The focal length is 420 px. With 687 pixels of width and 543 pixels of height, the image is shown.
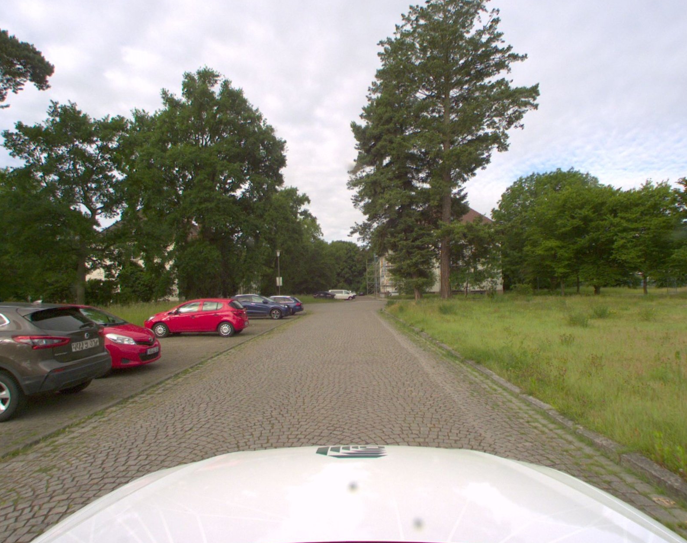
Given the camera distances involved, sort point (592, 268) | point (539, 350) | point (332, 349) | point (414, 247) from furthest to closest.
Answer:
point (592, 268)
point (414, 247)
point (332, 349)
point (539, 350)

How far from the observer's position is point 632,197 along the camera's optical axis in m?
36.4

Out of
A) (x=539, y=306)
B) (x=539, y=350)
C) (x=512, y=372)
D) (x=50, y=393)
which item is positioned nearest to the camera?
(x=50, y=393)

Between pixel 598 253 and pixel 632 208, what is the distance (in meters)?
7.04

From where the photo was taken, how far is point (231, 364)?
944 centimetres

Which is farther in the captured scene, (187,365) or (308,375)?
(187,365)

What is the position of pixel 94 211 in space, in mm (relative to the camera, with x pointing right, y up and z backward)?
(-21254, 4996, -36061)

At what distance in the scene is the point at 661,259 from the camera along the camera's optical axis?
35.6 metres

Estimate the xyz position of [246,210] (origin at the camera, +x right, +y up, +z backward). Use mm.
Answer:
(-12774, 7818, -55656)

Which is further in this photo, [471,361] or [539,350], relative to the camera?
[539,350]

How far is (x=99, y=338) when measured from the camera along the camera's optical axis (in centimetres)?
686

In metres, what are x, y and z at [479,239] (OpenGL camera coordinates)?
(10.72, 2.43, -33.27)

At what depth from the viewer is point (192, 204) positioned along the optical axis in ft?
141

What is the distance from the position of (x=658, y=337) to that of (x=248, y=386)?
1071 centimetres

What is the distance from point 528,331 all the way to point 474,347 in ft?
13.6

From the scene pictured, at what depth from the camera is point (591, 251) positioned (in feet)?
148

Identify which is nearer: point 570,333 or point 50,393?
point 50,393

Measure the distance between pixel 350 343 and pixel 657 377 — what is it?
25.2 feet

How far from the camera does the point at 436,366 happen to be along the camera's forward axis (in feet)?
27.6

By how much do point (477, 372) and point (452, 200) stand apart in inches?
1272

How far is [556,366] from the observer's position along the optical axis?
7.14m

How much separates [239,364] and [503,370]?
5.68 meters

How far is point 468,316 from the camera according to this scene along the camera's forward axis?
19.4 meters
